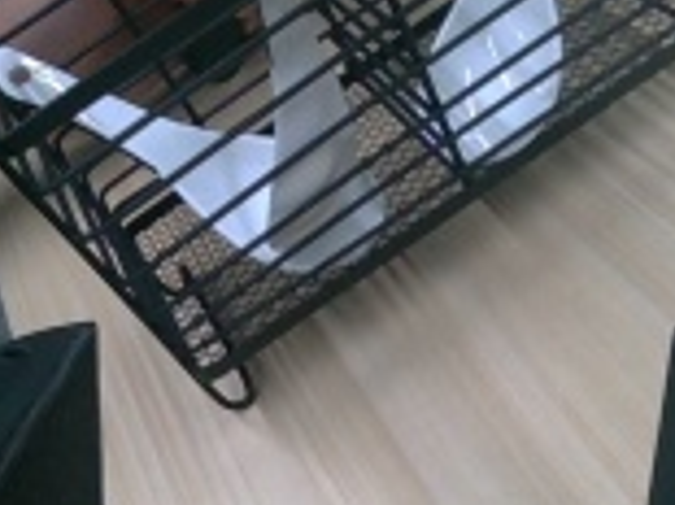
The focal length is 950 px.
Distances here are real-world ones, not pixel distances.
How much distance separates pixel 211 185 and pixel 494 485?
0.377ft

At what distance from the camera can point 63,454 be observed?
85 mm

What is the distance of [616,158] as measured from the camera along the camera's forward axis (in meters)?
0.308

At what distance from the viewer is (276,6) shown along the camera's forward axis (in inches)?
8.79

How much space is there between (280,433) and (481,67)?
0.126m

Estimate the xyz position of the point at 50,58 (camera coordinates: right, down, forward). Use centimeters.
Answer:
(-10.3, -6.9, 34.0)

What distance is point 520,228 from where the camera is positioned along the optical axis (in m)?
0.305

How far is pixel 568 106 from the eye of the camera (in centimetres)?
28.0

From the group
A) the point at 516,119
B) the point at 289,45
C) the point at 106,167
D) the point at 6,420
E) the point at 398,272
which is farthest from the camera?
the point at 106,167

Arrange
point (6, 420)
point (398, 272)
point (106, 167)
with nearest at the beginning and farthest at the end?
point (6, 420)
point (398, 272)
point (106, 167)

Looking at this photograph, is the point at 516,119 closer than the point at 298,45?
No

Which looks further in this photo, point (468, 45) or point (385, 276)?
point (385, 276)

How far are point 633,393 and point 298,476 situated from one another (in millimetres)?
98

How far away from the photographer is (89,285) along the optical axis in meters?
0.372

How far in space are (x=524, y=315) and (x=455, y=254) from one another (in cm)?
3.5

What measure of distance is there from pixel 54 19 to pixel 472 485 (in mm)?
217

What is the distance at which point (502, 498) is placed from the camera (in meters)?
0.250

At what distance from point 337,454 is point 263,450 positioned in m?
0.025

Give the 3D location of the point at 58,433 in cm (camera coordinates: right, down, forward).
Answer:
(-2.6, 1.7, 8.4)

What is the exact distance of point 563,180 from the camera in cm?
31.1

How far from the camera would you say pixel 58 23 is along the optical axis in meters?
0.341

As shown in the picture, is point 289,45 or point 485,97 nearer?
point 289,45

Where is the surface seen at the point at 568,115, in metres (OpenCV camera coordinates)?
(0.066, -0.039, 0.281)
